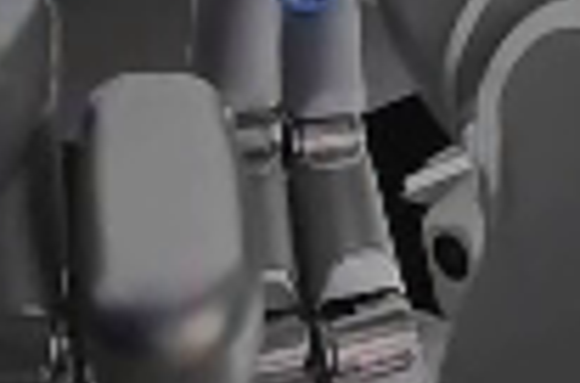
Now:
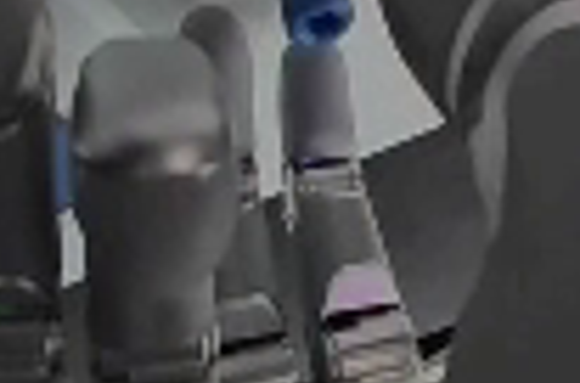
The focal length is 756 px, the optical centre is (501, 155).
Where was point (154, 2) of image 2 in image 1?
out of view
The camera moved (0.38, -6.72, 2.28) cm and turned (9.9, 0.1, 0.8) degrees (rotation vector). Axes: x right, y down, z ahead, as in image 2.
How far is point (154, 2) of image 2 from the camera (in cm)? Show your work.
Match in image 1: out of view, so can't triangulate
Depth ≈ 14.2 cm
